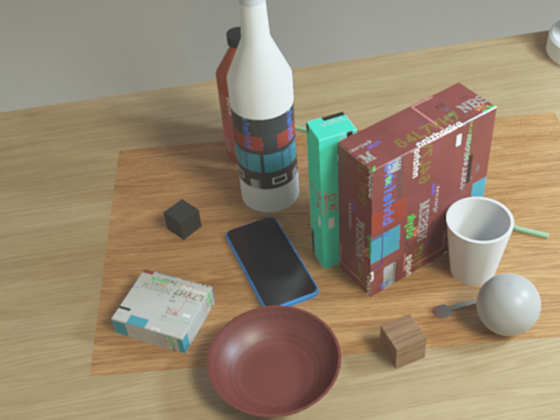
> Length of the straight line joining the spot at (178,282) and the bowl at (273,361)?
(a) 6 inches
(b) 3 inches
a
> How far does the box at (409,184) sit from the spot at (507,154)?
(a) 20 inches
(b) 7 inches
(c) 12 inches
c
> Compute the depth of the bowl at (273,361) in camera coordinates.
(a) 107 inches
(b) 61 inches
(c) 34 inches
c
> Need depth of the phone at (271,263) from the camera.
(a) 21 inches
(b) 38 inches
b
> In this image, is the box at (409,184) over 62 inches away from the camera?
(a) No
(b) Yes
a
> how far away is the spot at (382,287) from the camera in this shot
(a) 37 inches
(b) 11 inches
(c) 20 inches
a
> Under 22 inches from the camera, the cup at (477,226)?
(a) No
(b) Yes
a
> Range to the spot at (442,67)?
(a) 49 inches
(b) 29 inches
a
